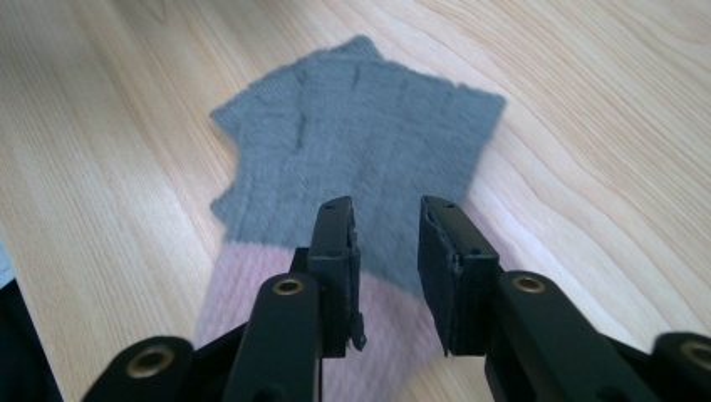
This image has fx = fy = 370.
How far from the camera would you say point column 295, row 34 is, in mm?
Looks like 204 millimetres.
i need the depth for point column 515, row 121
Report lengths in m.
About 0.184 metres.
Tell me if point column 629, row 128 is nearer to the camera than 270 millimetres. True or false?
True
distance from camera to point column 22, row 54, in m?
Maybe 0.208 metres.
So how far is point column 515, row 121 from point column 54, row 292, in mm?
Looks like 238 millimetres.
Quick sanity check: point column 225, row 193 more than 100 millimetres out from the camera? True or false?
True
